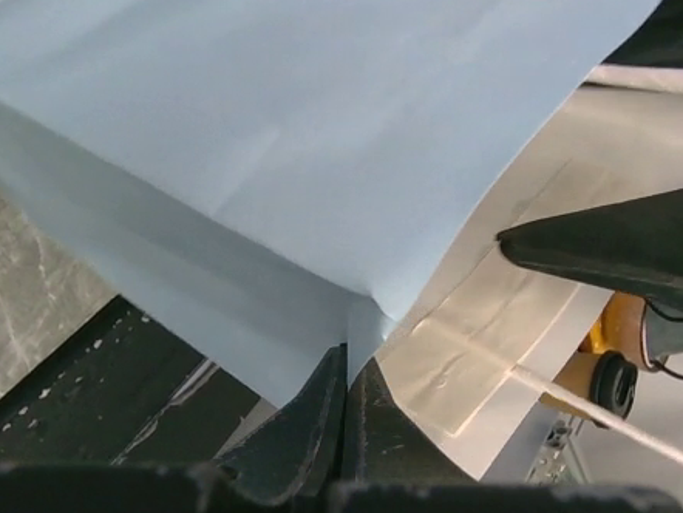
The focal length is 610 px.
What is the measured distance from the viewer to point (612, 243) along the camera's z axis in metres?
0.170

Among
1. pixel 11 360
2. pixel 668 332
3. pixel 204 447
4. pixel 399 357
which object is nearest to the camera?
pixel 399 357

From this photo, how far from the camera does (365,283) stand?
107 millimetres

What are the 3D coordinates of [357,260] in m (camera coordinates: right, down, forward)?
(0.003, 0.001, 0.109)

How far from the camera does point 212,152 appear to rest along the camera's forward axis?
12.7 cm

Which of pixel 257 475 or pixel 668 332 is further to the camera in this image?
pixel 668 332

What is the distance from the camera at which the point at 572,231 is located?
17.6cm

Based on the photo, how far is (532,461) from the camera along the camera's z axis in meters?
0.733

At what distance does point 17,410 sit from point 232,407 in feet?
0.442

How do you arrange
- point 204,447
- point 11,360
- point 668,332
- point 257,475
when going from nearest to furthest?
point 257,475 < point 11,360 < point 204,447 < point 668,332

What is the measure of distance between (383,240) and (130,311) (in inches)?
11.77

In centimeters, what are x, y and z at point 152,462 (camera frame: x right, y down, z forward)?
(-11.9, 13.0, 38.1)

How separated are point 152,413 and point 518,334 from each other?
26.0 centimetres

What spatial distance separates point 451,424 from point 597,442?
75.9 cm

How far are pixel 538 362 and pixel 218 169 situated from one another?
13.7cm

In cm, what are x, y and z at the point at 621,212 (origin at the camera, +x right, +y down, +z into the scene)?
(8.7, -1.4, 18.3)

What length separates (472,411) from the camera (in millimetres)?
199

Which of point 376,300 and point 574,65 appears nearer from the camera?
point 376,300

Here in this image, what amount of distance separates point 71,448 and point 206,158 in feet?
0.948

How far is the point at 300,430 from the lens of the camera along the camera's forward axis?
9.1 cm

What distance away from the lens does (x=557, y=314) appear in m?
0.213

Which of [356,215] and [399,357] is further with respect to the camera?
[399,357]

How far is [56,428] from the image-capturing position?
34.5cm
